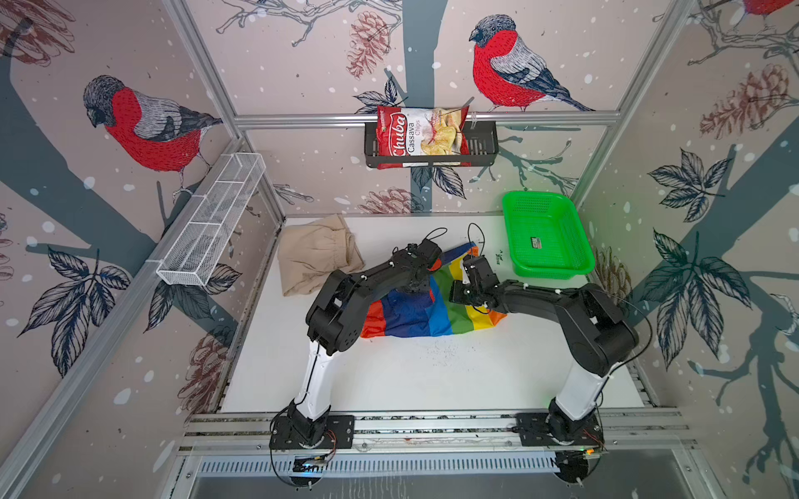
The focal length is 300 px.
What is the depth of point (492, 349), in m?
0.901
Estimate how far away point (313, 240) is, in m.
1.122
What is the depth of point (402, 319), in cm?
91.4
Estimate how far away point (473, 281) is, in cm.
80.3
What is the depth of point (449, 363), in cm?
85.8
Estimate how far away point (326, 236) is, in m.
1.109
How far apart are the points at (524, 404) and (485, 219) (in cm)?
74.7
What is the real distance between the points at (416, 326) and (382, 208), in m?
0.568
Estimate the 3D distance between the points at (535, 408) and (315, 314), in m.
0.661
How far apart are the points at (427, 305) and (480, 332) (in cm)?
18.1
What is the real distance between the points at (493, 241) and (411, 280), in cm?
54.2
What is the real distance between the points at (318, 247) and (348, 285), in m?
0.549
